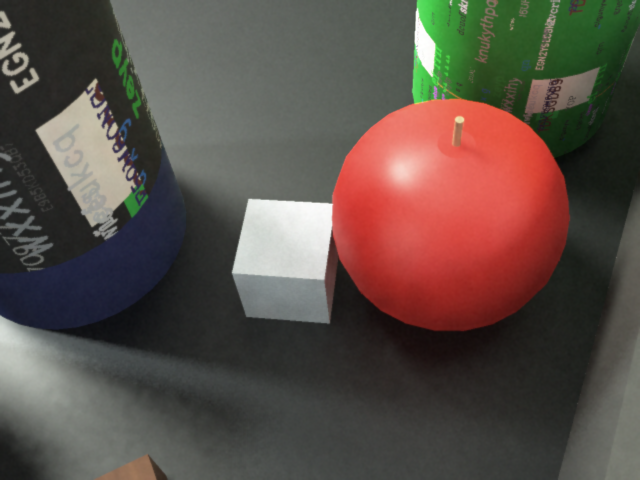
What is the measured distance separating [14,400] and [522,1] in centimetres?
21.7

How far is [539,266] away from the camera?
0.213m

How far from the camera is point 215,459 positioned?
0.234m

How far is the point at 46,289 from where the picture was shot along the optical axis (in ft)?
0.795

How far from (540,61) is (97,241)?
160 millimetres

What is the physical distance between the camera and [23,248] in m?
0.222

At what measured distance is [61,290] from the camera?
0.803 ft

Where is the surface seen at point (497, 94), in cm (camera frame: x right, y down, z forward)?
(6.4, -5.3, 25.9)

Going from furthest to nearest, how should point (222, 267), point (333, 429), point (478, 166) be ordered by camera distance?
point (222, 267) → point (333, 429) → point (478, 166)

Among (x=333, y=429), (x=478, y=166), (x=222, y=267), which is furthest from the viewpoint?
(x=222, y=267)

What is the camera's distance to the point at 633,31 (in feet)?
0.825

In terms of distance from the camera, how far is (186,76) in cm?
33.7

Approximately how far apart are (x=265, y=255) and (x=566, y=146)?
131 millimetres

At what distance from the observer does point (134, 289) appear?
26.5 centimetres

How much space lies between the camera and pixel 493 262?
20.5 centimetres

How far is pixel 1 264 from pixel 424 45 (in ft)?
0.556

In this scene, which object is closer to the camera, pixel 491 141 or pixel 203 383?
pixel 491 141

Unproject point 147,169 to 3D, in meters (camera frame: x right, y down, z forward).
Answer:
(-0.058, -0.024, 0.242)

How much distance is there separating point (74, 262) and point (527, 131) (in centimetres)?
15.1

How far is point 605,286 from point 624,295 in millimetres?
50

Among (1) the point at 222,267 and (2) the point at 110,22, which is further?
(1) the point at 222,267

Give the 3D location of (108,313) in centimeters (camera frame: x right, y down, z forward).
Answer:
(-7.8, 2.7, 26.5)

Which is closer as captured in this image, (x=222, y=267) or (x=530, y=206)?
(x=530, y=206)
